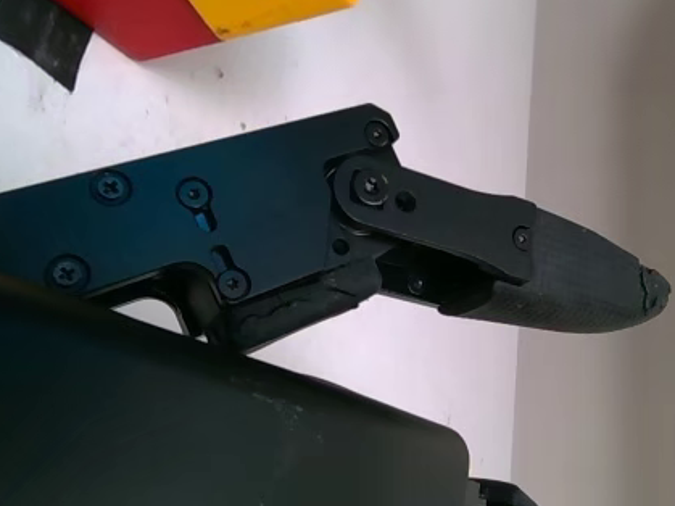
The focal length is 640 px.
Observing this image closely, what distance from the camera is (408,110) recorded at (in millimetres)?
462

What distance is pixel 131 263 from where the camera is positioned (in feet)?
0.255

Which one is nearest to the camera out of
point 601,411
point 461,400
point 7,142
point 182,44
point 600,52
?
point 7,142

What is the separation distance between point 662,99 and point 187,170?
84.3 cm

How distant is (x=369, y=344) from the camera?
41.0cm

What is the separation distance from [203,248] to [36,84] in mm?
165

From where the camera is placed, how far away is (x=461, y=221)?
9.6 cm

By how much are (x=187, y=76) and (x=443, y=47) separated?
0.314m

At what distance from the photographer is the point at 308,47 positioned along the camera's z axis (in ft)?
1.166

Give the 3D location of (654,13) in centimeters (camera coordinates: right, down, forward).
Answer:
(43.2, -32.8, 82.7)

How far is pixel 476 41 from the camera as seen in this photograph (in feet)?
1.996

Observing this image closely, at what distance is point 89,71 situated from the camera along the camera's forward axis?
0.234 meters

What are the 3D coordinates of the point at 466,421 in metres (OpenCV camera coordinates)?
(0.115, 0.151, 0.553)

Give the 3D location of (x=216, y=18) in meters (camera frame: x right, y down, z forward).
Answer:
(-0.038, -0.075, 0.213)

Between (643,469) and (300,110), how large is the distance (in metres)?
0.534

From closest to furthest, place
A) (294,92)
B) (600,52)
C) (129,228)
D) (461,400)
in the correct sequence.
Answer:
(129,228) → (294,92) → (461,400) → (600,52)

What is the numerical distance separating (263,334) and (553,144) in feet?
2.515

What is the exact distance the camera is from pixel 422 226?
9.3cm

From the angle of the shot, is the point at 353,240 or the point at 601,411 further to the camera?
the point at 601,411

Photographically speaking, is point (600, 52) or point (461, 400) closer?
point (461, 400)

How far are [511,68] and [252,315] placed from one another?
2.282 ft

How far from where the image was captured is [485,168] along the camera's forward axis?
0.613 m

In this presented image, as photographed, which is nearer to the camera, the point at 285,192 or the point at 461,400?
the point at 285,192
